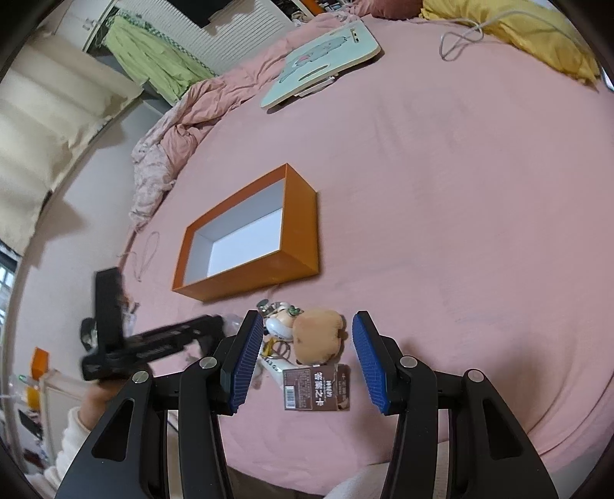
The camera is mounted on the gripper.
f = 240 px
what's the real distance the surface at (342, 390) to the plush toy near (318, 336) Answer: 2.1 inches
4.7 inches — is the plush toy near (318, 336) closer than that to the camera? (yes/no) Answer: no
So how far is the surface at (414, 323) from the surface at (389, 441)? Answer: Approximately 4.1 inches.
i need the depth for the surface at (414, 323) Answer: About 7.0 inches from the camera.
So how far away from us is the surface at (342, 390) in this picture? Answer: Roughly 6.8 inches from the viewpoint.
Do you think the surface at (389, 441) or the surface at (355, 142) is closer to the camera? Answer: I'd say the surface at (389, 441).
